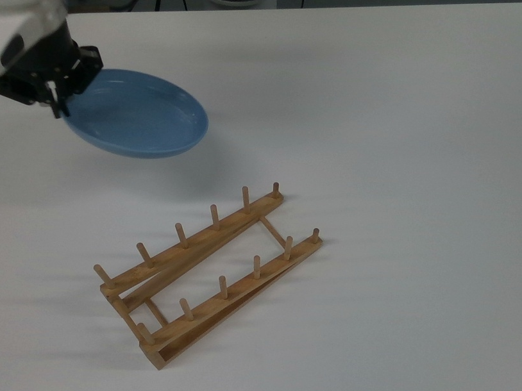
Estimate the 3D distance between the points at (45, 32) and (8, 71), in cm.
10.0
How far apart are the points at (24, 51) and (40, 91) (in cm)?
9.2
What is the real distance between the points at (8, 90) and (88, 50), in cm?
10.0
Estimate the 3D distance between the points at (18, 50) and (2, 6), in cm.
4.2
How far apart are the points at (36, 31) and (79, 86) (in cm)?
14.9
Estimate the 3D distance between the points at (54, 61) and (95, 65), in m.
0.067
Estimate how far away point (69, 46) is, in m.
0.614
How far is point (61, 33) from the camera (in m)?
0.587
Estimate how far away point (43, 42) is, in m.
0.574
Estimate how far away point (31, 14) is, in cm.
52.3
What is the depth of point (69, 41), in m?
0.612
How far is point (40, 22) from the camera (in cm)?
53.8
